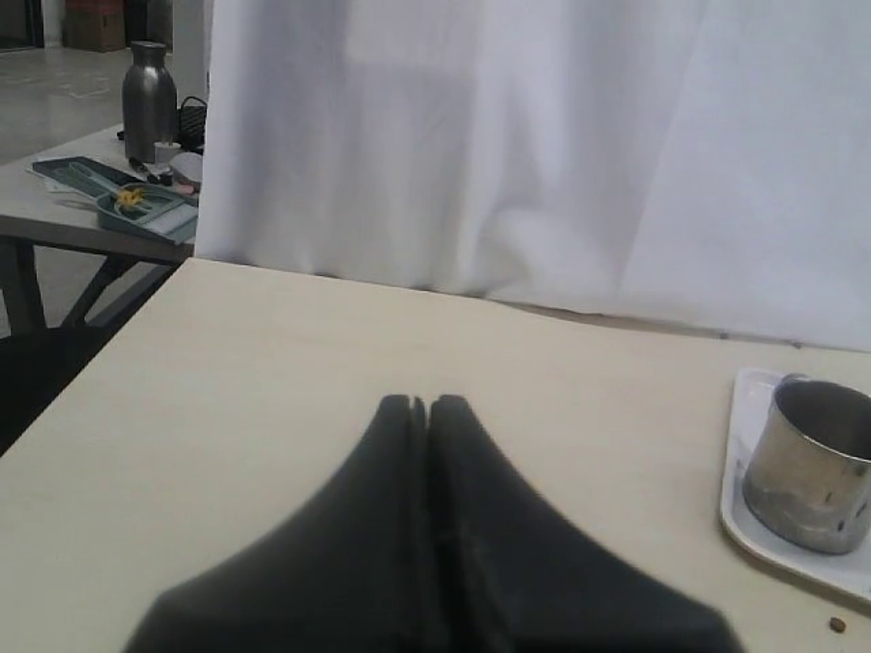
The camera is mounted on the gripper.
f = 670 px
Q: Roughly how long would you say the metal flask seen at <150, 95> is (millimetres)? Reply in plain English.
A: Somewhere around 173 millimetres.
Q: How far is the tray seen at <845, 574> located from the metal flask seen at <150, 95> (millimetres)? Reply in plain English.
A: Around 981 millimetres.
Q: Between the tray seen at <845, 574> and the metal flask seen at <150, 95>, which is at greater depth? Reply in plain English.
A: That would be the metal flask.
